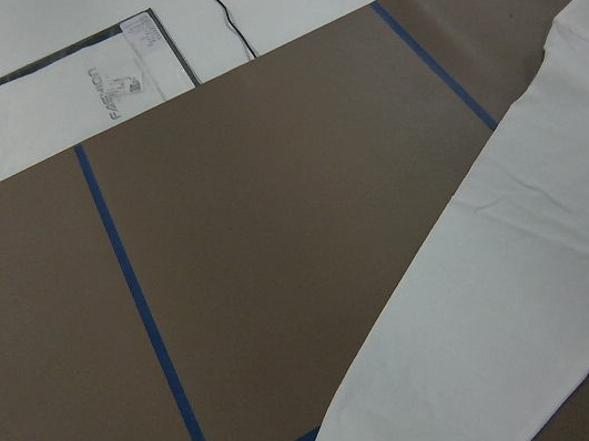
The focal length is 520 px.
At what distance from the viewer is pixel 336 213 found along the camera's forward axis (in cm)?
51.8

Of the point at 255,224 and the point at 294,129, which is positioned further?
the point at 294,129

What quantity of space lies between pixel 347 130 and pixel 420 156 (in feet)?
0.272

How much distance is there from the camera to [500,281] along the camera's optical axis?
472mm

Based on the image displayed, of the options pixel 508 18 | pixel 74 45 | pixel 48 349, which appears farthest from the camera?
pixel 74 45

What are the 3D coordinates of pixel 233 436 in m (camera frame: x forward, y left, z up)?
(0.433, 0.051, -0.180)

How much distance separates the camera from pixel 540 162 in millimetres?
523

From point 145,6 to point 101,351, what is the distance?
0.598 meters

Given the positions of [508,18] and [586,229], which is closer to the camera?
[586,229]

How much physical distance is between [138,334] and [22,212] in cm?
20.1

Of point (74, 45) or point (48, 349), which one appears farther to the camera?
point (74, 45)

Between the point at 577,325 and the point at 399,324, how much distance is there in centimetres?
14.9

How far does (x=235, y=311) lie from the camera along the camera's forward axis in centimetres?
48.0

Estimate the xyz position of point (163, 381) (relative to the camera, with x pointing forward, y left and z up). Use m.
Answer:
(0.457, 0.116, -0.143)

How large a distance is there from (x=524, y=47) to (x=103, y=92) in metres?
0.567

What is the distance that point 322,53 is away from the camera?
61.5cm

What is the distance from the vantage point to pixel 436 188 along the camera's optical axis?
52.0 cm

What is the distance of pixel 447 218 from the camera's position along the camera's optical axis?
50.4 cm

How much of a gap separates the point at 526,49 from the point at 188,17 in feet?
1.649

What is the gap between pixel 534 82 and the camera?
0.567 m

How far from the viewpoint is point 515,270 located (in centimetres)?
47.6

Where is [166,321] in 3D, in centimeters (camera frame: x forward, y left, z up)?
(48.2, 12.0, -9.5)

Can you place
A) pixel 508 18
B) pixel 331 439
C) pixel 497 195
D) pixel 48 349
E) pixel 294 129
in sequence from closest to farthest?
pixel 331 439, pixel 48 349, pixel 497 195, pixel 294 129, pixel 508 18
